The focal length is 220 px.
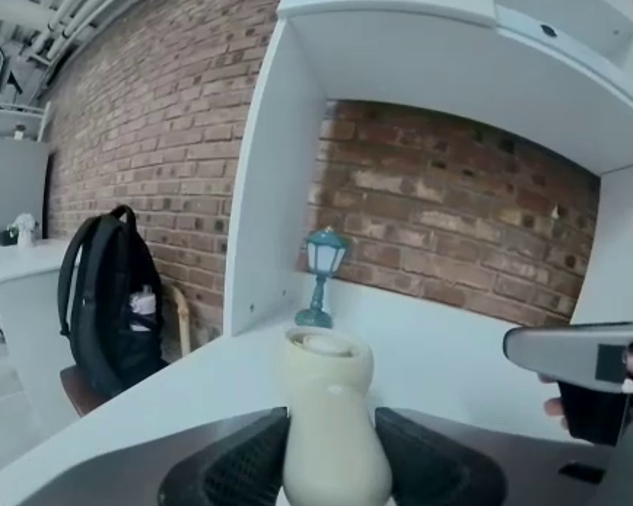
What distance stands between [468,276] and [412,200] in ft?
0.793

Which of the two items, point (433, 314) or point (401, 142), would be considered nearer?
point (433, 314)

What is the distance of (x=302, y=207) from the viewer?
504 millimetres

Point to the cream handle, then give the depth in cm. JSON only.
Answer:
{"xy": [333, 430], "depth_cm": 7.0}

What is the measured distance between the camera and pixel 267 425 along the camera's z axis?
2.81 inches

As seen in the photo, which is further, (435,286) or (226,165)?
(226,165)

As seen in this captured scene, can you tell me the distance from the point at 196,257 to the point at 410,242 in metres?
0.686

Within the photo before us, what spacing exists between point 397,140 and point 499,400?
1.977 ft

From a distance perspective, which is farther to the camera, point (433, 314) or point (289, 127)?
point (433, 314)

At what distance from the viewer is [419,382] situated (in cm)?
27.9

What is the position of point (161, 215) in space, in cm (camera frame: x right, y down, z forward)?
(-59.7, -16.6, 78.4)

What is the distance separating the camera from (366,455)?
0.062m

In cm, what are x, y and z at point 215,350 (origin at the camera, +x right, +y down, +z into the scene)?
(-15.0, 13.7, 28.7)

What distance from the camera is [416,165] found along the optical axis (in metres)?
0.522

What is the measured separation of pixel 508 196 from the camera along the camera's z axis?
45.7 cm

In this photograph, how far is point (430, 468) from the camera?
0.147ft

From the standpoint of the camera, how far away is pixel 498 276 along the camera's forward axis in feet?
1.539

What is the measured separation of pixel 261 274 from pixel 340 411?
0.325 metres
